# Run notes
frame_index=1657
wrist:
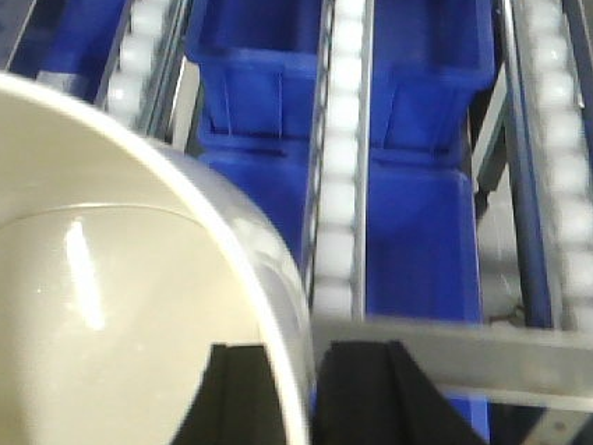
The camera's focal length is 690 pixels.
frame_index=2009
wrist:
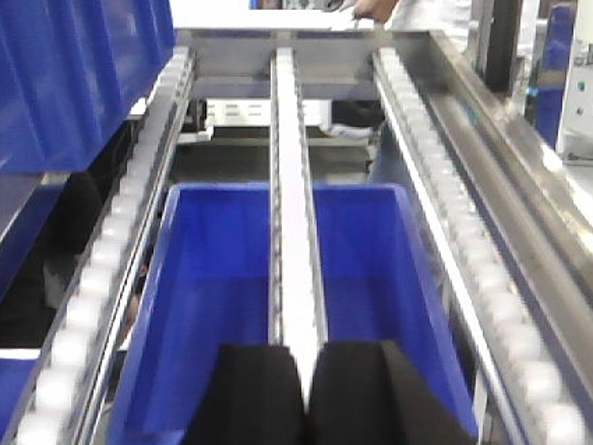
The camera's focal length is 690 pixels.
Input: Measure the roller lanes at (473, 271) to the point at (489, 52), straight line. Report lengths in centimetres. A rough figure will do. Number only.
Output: 46
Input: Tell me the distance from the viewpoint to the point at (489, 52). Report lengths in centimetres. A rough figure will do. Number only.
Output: 89
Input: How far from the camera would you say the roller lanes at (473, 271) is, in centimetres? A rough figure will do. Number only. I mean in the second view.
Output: 53
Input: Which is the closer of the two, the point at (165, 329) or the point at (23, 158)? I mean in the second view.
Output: point at (23, 158)
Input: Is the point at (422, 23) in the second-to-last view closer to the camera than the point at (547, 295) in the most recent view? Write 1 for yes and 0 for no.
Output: 0
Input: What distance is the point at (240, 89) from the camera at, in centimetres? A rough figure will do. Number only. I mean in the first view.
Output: 80
